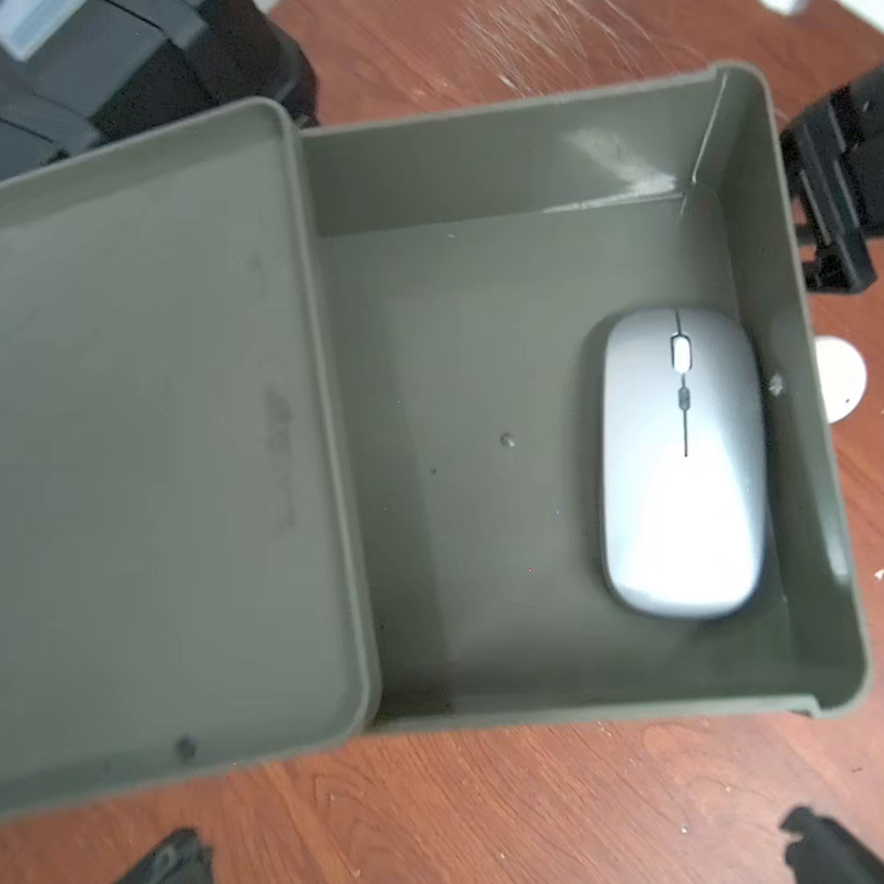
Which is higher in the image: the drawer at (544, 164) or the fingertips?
the drawer at (544, 164)
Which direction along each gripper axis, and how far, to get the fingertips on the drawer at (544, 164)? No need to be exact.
right 14 mm, up 86 mm, forward 206 mm
